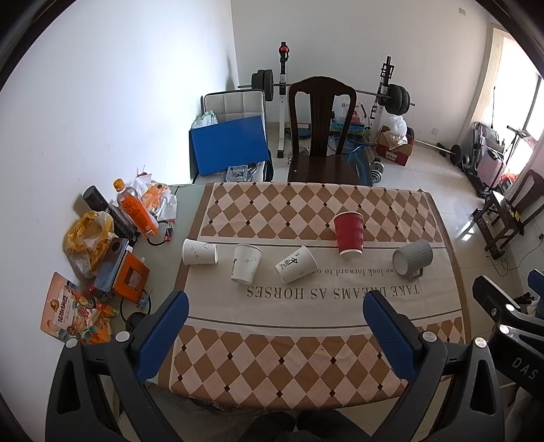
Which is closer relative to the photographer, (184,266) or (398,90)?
(184,266)

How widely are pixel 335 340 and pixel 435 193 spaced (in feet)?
6.815

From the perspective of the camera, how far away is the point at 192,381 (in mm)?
377

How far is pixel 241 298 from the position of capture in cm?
51.5

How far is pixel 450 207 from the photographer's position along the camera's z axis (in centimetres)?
159.1

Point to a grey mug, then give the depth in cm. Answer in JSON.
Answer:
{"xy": [412, 258], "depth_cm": 47.1}

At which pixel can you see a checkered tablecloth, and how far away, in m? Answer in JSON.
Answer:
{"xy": [307, 355], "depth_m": 0.420}

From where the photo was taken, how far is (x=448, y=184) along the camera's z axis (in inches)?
70.95

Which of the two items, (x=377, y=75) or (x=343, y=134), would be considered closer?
(x=343, y=134)

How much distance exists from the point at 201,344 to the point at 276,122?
8.087 ft

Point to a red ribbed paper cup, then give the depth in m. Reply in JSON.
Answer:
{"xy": [348, 235], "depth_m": 0.539}

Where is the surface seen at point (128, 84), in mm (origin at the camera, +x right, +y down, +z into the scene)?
(-529, -510, 529)

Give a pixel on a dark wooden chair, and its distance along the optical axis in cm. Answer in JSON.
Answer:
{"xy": [321, 132], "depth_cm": 127.3}

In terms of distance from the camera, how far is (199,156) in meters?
1.183

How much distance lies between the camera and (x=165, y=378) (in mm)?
373

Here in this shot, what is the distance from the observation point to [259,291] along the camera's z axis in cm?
52.6

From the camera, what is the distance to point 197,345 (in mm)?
438

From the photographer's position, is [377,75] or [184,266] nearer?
[184,266]

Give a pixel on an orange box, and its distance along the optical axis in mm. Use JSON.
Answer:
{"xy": [129, 277], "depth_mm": 469}

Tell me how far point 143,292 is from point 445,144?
3.557m

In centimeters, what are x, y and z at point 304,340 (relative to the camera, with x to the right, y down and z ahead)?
(7.8, 28.2, 44.4)

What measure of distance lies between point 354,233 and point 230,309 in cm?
37.9
